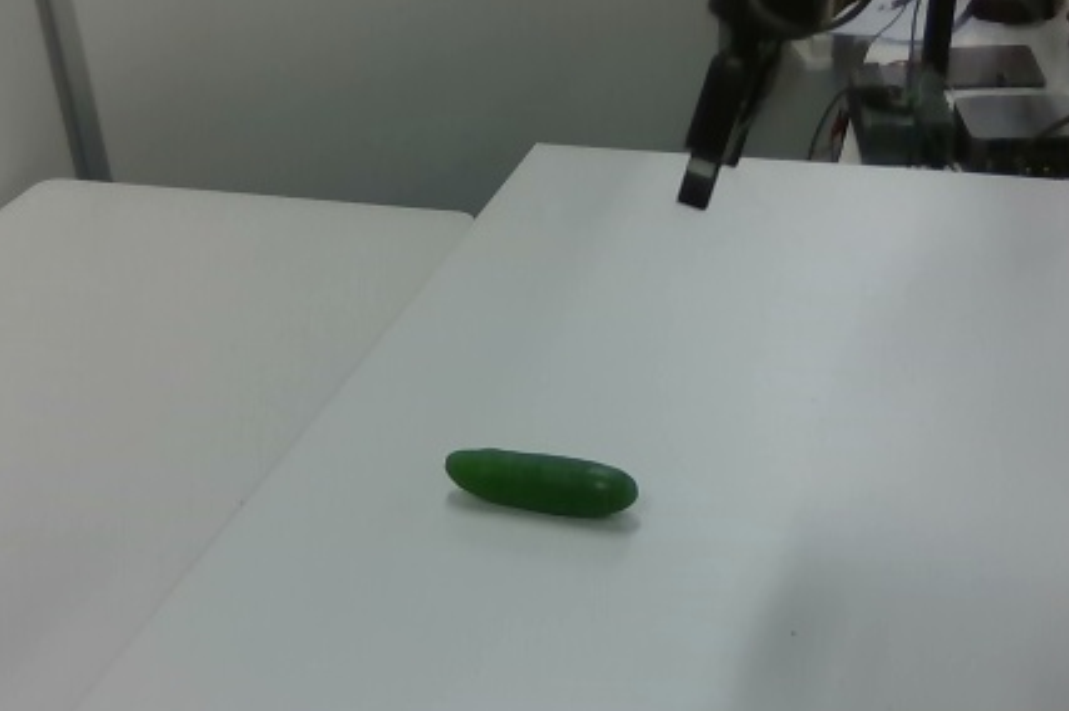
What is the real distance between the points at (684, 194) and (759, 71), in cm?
9.1
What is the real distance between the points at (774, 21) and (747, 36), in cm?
1.9
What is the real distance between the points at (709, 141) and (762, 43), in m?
0.071
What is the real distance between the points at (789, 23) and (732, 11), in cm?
3.8
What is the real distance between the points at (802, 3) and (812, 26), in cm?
2.2
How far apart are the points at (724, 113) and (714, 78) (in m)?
0.023
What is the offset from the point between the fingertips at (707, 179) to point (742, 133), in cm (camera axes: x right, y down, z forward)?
2.8, -3.7, 1.8
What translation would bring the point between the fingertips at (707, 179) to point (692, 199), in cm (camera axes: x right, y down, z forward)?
-1.8, 2.5, -4.6
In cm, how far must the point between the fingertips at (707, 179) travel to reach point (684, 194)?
5.6
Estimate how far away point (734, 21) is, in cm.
98.2
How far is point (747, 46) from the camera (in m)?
0.986
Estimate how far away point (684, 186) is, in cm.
103.0
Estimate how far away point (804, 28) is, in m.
0.983
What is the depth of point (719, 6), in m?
0.988
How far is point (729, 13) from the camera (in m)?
0.983
